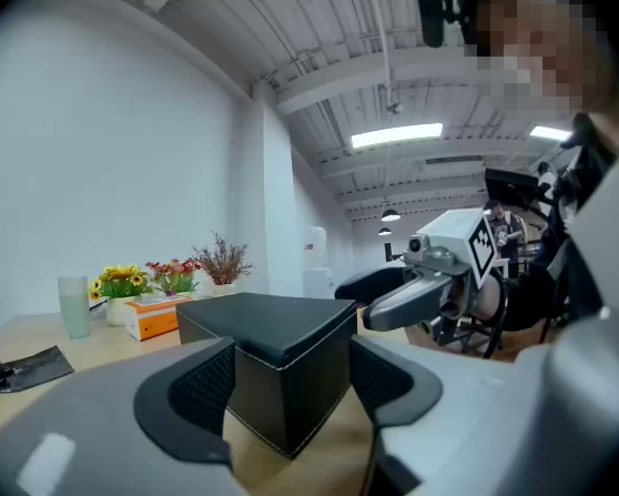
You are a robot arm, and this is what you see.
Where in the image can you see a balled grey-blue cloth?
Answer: not in frame
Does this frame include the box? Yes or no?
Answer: yes
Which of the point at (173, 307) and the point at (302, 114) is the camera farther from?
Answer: the point at (302, 114)
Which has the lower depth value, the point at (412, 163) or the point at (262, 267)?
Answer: the point at (262, 267)
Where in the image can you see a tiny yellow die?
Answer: no tiny yellow die in view
